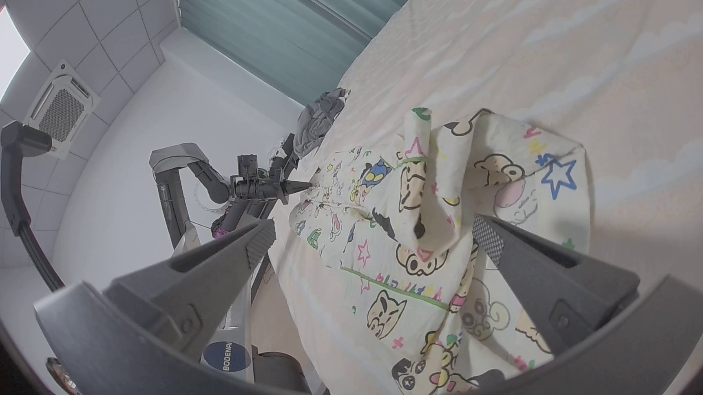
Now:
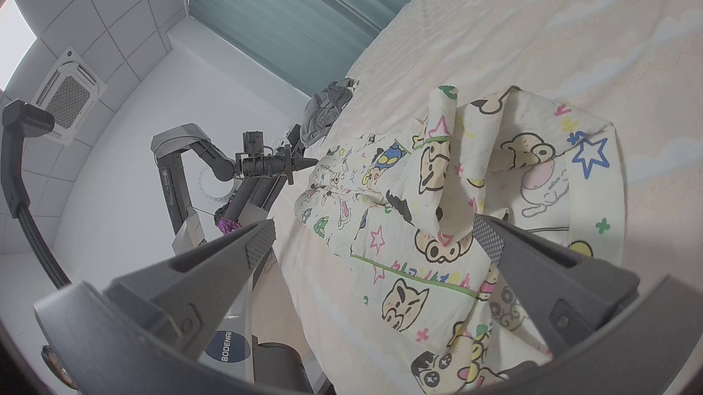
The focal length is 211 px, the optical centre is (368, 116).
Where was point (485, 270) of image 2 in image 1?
[456, 284]
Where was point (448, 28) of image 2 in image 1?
[433, 40]
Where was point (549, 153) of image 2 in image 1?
[518, 173]
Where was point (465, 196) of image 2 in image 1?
[442, 213]
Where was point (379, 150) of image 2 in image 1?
[367, 164]
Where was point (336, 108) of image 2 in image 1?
[328, 118]
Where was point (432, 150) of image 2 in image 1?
[408, 170]
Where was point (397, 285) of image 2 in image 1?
[381, 296]
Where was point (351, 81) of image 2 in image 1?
[342, 91]
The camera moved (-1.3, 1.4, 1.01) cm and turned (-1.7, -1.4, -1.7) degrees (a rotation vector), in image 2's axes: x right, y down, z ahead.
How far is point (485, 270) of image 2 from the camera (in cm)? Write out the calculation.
Match in image 1: (456, 284)
Lens distortion: too large to triangulate
Depth by eye ≈ 9.6 cm
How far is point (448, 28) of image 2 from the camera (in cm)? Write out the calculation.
Match in image 1: (433, 40)
Lens distortion: too large to triangulate
Depth by eye ≈ 39.4 cm
